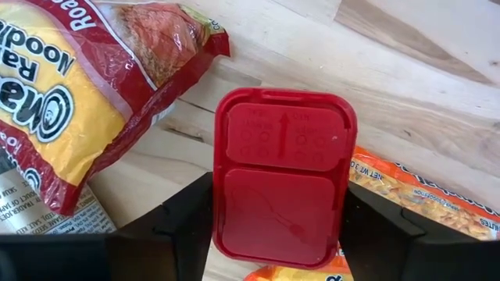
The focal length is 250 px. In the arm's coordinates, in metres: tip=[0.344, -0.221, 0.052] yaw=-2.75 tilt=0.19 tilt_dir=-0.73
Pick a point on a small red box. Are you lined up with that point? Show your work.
Small red box: pixel (282, 183)
Where the gripper would land: (274, 184)
Offset right in the image ≈ 0.002 m
Offset up in the image ≈ 0.008 m
Image right, in the arm's axes = (cos(yaw), sin(yaw)) = (cos(-2.75), sin(-2.75)) = (-0.924, -0.382)
Image up, in the arm's axes = (-sin(yaw), cos(yaw)) = (0.382, -0.924)
Move = offset right × image right + offset up × image up = 0.002 × (-0.924, -0.382) + 0.008 × (0.382, -0.924) = (0.001, -0.008) m
Target = tip + move = (0.344, -0.221) + (0.001, -0.008) = (0.345, -0.229) m
Distance to move = √(0.001² + (-0.008)²) = 0.008 m
Lined up (within 0.02 m)? 0.008 < 0.02, so yes
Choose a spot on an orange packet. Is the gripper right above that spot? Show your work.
Orange packet: pixel (423, 194)
Where the gripper would land: (274, 184)
Offset right in the image ≈ 0.089 m
Offset up in the image ≈ -0.020 m
Image right, in the arm's axes = (cos(yaw), sin(yaw)) = (cos(-2.75), sin(-2.75)) = (-0.924, -0.382)
Image up, in the arm's axes = (-sin(yaw), cos(yaw)) = (0.382, -0.924)
Move = offset right × image right + offset up × image up = 0.089 × (-0.924, -0.382) + (-0.020) × (0.382, -0.924) = (-0.090, -0.016) m
Target = tip + move = (0.344, -0.221) + (-0.090, -0.016) = (0.254, -0.237) m
Distance to move = √((-0.090)² + (-0.016)²) = 0.091 m
Lined up (within 0.02 m)? 0.091 ≥ 0.02, so no
